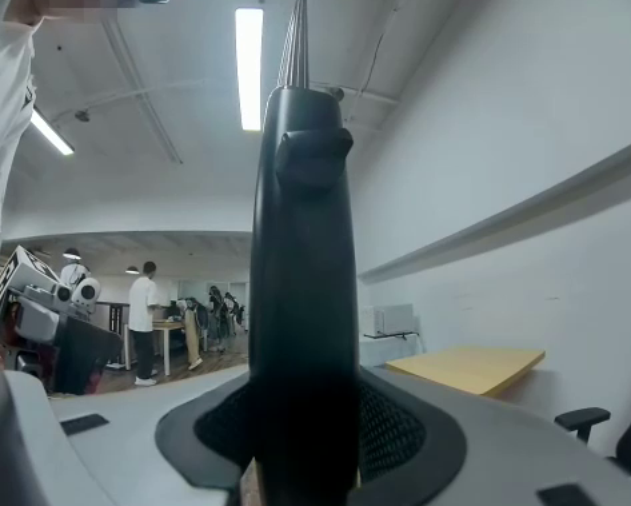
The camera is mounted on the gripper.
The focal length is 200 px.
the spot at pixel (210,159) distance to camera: 307 centimeters
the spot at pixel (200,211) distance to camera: 300 centimeters
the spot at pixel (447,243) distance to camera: 153 centimeters
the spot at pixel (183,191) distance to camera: 299 centimeters
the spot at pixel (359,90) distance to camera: 180 centimeters
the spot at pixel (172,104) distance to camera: 194 centimeters
